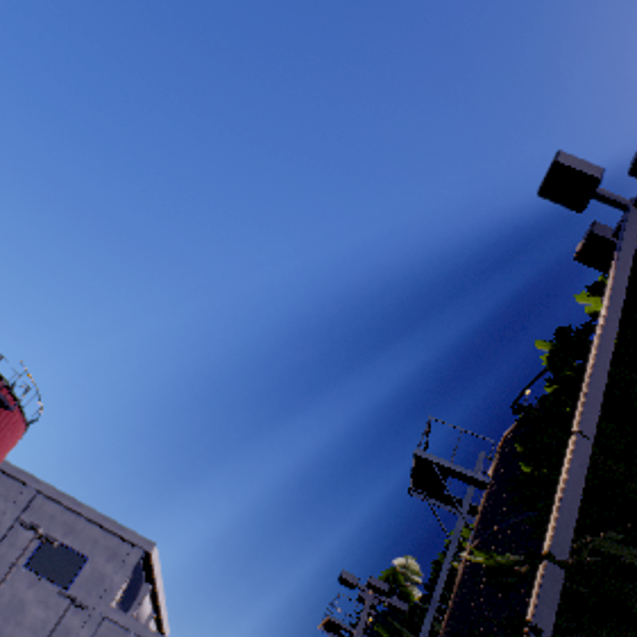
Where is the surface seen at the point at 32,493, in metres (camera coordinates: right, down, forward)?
(-22.47, 13.04, 62.09)

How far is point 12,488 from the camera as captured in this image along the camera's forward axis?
62582mm

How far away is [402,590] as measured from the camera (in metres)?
43.9

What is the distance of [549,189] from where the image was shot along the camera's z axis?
31.0ft

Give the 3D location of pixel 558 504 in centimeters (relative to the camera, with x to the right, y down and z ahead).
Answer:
(225, 163, 697)

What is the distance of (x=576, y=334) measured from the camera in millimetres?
10002

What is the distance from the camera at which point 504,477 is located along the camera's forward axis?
17505 millimetres

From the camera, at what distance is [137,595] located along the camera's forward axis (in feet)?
224

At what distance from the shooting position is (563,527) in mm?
6835

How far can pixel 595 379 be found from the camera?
302 inches

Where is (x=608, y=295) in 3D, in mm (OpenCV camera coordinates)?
(3384, -330, 8300)

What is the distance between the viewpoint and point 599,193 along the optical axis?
9.21 metres
